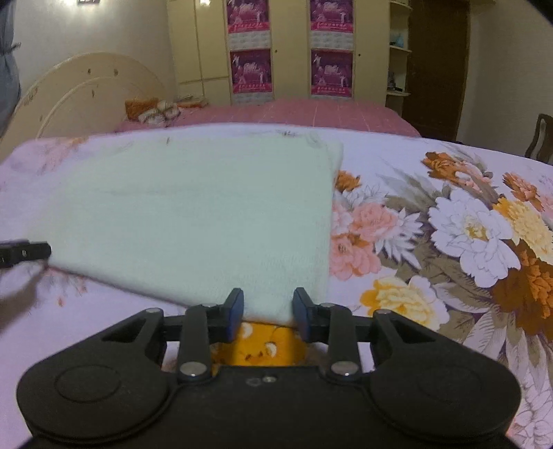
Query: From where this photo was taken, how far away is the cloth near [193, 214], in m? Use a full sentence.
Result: The estimated depth of the cloth near [193, 214] from the camera is 0.215 m.
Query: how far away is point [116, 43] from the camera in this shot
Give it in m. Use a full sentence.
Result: In this image, the depth of point [116, 43] is roughly 1.166 m.
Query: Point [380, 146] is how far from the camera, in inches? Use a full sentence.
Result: Along the camera's viewing axis, point [380, 146] is 13.7 in out.
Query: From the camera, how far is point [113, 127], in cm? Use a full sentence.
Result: Measured from the camera, point [113, 127] is 135.3 cm away.
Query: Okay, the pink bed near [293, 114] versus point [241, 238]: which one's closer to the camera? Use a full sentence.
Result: Weighing the pink bed near [293, 114] against point [241, 238] for camera distance, the nearer is point [241, 238].
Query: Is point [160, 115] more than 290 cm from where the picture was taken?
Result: No
